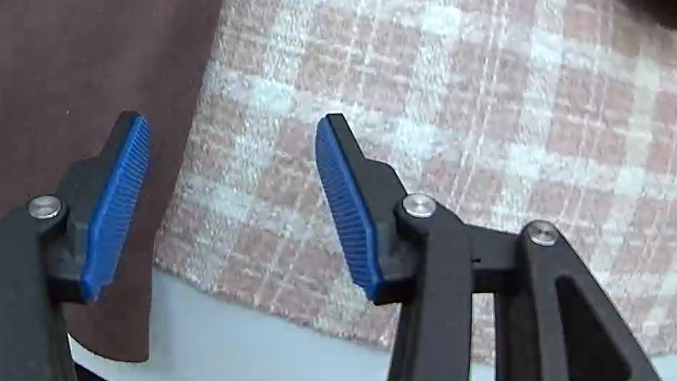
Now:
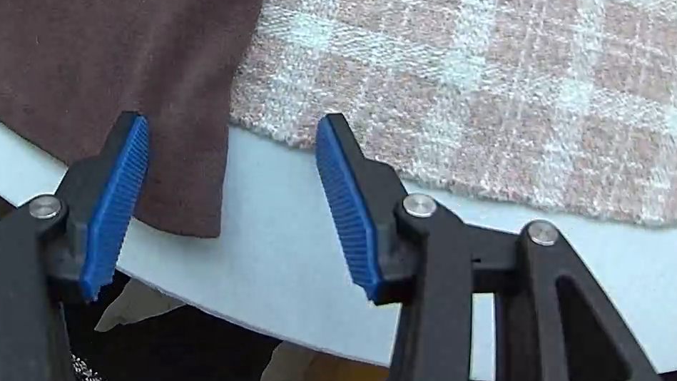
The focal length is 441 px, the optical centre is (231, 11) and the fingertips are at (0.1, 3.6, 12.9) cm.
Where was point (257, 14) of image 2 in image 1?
[182, 182]
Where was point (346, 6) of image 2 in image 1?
[264, 184]
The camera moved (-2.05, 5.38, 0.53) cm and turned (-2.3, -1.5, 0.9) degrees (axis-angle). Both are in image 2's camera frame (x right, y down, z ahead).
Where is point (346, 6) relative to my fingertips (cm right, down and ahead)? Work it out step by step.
In image 1: (264, 184)
Lens distortion: small
With the camera's turn undone = (264, 184) rotated by (2.3, 1.5, -0.9) degrees = (278, 164)
Parallax in y = 164 - 6 = 158 px
Pixels from centre = 164 - 11 = 153 px
Depth = (focal length * move down - pixels from centre * move ahead) / parallax = (441 * 5.38 - 153 * 0.53) / 158 = (2372.58 - 81.09) / 158 = 2291.49 / 158 = 14.5 cm
Right of the camera = (x - centre x) * depth / focal length = (346 - 231) * 14.5 / 441 = 3.8 cm
Down from the camera = (y - centre y) * depth / focal length = (6 - 11) * 14.5 / 441 = -0.2 cm
From the fingertips = (right, down, depth) - fingertips = (3.8, -0.2, 14.5) - (0.1, 3.6, 12.9) = (3.7, -3.8, 1.6) cm
Would closing now pinch that exact spot? no
